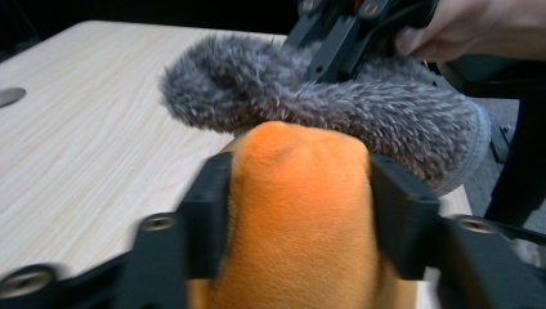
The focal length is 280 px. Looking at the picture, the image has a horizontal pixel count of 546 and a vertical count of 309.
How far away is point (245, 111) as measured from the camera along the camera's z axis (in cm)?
10.2

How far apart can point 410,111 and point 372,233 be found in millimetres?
55

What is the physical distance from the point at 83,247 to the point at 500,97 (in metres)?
0.397

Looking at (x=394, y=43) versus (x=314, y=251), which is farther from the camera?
(x=394, y=43)

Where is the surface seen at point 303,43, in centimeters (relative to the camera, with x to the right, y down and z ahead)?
(1.3, -4.9, 12.2)

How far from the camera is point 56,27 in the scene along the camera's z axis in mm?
1116

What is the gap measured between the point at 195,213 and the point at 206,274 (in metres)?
0.017

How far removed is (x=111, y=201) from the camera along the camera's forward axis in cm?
23.3

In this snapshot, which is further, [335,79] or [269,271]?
[335,79]

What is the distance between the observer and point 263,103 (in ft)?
0.332

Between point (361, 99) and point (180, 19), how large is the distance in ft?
1.918

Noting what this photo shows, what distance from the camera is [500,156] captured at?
3.769ft

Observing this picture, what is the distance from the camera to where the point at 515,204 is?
35.7 cm

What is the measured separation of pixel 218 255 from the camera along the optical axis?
7.4 centimetres

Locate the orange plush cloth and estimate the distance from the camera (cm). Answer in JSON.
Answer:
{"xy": [296, 219], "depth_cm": 7.3}

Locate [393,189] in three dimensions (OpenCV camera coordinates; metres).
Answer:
(0.031, 0.009, 0.073)

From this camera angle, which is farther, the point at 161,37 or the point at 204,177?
the point at 161,37

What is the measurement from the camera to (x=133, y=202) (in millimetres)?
232
